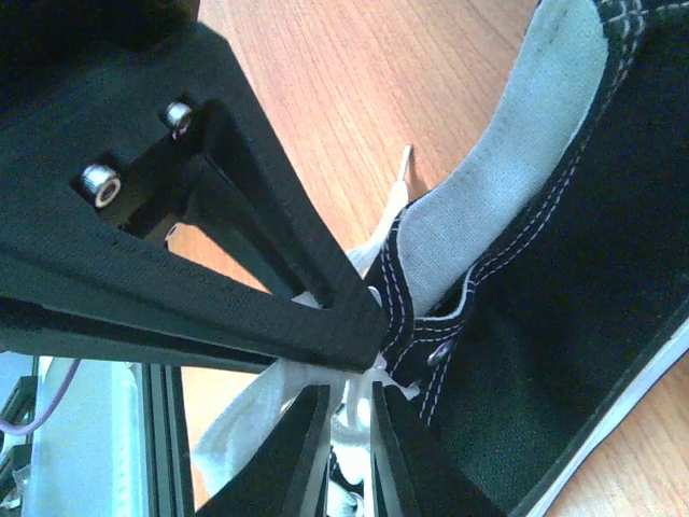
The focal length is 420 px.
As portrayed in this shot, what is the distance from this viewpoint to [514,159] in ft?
0.345

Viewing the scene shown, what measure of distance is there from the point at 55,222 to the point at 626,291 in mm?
114

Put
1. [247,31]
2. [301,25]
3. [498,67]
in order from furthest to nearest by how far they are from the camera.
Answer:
[247,31]
[301,25]
[498,67]

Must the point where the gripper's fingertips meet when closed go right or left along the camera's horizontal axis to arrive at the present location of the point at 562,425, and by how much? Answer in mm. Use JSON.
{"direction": "right", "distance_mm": 54}

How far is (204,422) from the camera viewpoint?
27.8cm

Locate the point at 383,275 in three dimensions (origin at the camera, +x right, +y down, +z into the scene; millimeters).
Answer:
(11, 5, 115)

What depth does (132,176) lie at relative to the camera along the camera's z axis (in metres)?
0.076

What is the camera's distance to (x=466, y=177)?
0.113m

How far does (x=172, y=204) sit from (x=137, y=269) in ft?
0.157

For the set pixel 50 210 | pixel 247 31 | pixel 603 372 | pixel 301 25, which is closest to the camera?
pixel 50 210

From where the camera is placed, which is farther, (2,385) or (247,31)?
(2,385)

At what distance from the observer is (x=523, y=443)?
4.38 inches

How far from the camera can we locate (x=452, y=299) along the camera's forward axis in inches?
4.79

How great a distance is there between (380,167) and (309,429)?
0.152m

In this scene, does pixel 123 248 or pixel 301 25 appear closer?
pixel 123 248

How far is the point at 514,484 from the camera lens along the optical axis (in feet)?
0.364

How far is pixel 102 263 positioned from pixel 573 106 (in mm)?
97

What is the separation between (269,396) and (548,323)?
73 millimetres

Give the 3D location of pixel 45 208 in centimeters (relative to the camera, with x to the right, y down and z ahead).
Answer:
(-4.4, -0.7, 6.1)

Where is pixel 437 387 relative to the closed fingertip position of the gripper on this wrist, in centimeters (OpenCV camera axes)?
(2.8, 0.6, 3.5)

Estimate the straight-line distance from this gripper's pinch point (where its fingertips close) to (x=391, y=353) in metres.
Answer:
0.025

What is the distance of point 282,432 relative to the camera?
66 millimetres

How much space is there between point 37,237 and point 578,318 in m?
0.112

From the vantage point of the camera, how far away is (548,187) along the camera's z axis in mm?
102

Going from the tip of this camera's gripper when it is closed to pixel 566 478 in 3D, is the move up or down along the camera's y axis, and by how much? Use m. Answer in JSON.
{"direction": "down", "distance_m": 0.028}

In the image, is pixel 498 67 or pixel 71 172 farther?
pixel 498 67

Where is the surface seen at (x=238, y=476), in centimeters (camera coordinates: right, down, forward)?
(-1.4, 2.9, 5.5)
